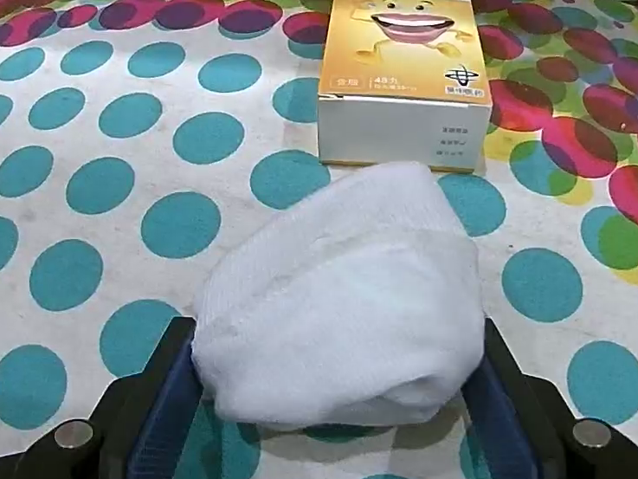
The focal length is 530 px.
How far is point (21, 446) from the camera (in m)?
0.108
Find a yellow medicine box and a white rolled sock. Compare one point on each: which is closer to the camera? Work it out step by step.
Yellow medicine box: pixel (403, 64), depth ~ 15.6 cm
White rolled sock: pixel (343, 298), depth ~ 9.2 cm
Comparison: 9.2 < 15.6
Closer to the camera: white rolled sock
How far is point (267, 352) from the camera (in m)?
0.092
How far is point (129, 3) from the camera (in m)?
0.238
